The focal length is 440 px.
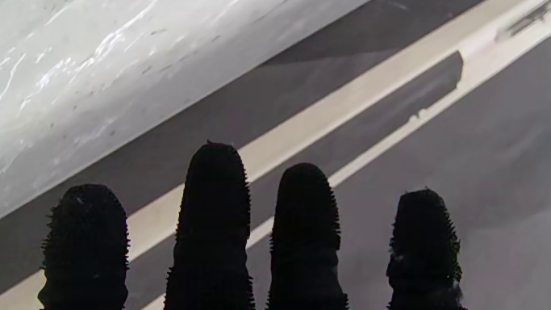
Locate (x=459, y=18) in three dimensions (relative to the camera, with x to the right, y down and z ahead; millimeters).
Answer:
(267, -196, 633)

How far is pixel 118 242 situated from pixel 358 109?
19.99 inches

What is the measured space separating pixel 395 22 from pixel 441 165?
0.676ft

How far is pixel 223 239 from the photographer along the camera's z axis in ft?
0.328

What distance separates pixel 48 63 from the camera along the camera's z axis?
237mm

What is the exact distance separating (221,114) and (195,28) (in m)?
0.205

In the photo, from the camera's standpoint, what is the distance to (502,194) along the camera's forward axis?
628 millimetres

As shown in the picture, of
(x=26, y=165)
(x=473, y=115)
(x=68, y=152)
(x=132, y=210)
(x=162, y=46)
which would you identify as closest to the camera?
(x=162, y=46)

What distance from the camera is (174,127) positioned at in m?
0.499

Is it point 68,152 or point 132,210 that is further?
point 132,210

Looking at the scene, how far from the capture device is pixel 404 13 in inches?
23.84

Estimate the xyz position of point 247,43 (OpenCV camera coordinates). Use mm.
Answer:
(-26, -107, 434)

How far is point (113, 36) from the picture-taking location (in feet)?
0.834

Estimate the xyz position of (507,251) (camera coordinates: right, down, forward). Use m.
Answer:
(0.338, 0.140, 0.618)

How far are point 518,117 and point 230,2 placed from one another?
20.62 inches

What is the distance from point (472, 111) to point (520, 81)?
0.350ft

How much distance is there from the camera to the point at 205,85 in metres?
0.474

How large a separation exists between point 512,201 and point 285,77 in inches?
15.10

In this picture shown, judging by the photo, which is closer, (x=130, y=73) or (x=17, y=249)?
(x=130, y=73)

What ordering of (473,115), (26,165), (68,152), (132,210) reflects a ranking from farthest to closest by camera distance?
1. (473,115)
2. (132,210)
3. (68,152)
4. (26,165)

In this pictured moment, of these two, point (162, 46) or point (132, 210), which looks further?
point (132, 210)

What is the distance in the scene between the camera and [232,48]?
1.379ft

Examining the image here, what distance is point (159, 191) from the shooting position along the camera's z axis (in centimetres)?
48.5
